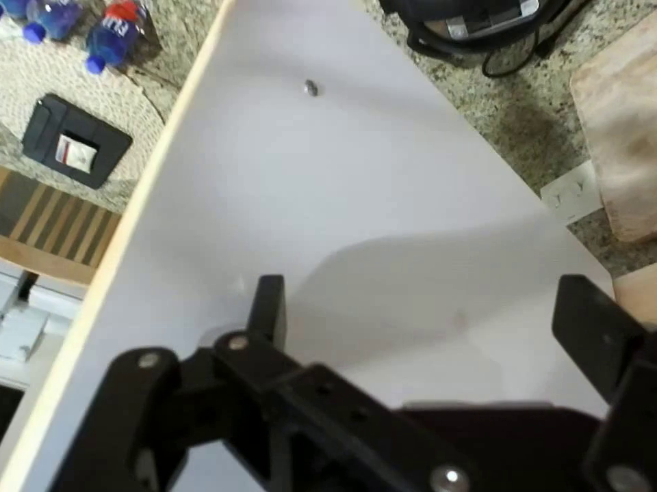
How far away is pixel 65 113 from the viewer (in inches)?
40.60

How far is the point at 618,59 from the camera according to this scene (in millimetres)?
866

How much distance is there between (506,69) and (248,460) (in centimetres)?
100.0

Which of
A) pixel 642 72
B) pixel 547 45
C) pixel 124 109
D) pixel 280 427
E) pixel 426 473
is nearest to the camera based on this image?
pixel 426 473

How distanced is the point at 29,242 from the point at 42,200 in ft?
0.437

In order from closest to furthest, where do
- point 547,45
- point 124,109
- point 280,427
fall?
point 280,427, point 547,45, point 124,109

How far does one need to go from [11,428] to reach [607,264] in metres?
4.021

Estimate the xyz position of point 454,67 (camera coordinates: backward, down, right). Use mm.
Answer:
(-974, -346, 243)

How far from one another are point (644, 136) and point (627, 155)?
0.035 meters

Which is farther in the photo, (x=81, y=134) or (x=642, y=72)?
(x=81, y=134)

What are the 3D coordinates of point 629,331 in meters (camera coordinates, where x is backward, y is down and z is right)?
(-0.125, 0.021, 0.075)

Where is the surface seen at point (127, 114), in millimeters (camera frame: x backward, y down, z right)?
(-1039, -273, -416)

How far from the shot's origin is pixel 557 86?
38.51 inches

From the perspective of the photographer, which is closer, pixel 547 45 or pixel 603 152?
pixel 603 152

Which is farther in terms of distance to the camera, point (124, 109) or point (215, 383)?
point (124, 109)

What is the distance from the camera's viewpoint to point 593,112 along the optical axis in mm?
876

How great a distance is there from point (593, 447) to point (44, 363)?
14.844 ft

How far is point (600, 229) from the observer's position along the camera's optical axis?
839 mm

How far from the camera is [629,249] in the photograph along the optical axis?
778 millimetres

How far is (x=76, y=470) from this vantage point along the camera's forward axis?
0.258 ft

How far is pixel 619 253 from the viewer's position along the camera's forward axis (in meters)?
0.793

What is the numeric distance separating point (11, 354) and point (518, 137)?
397.8 cm

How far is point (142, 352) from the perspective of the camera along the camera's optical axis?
0.107 m
